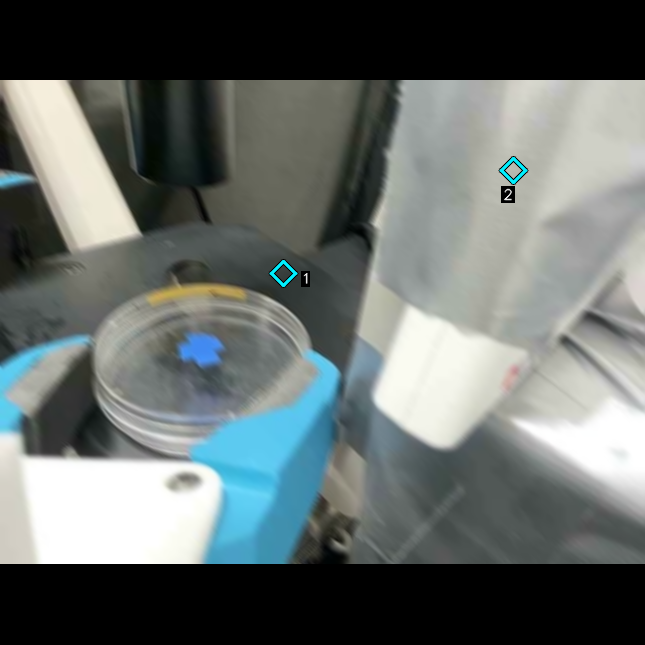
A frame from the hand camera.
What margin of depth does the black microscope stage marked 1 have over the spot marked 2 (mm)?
About 234 millimetres
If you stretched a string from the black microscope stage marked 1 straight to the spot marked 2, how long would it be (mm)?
About 241 millimetres
